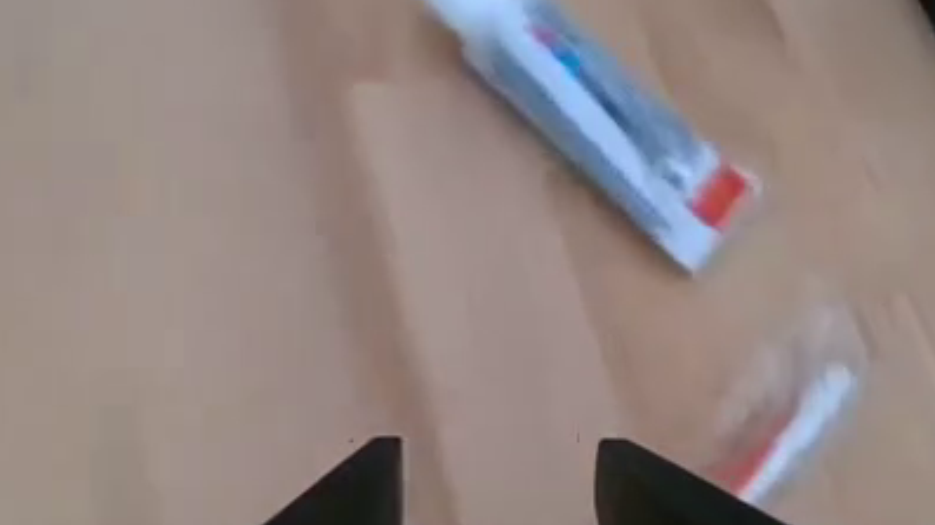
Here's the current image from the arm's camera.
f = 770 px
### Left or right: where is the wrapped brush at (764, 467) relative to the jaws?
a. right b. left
a

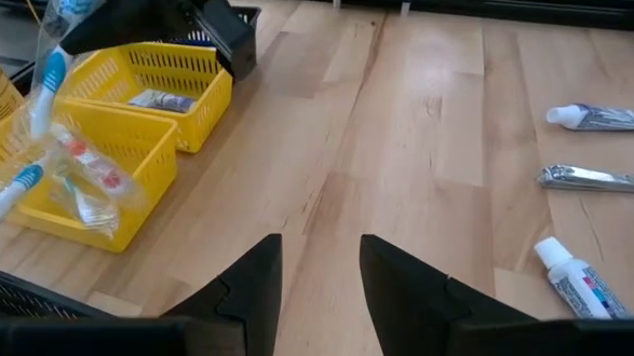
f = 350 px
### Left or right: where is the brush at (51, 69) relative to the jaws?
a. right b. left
b

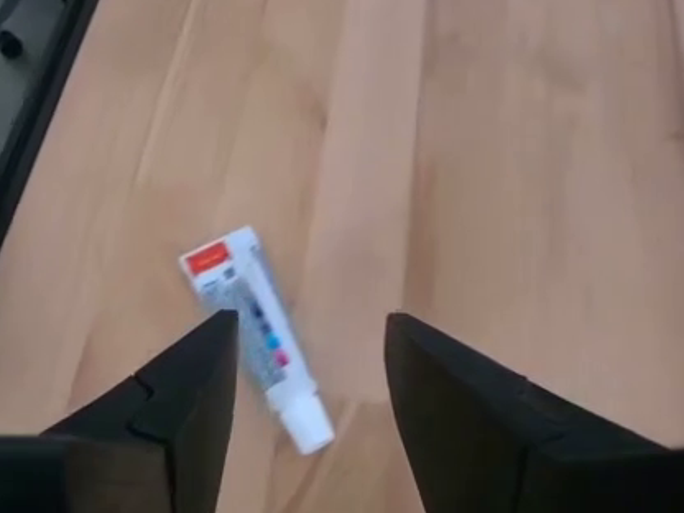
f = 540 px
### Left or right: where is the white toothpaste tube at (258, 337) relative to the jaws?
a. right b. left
b

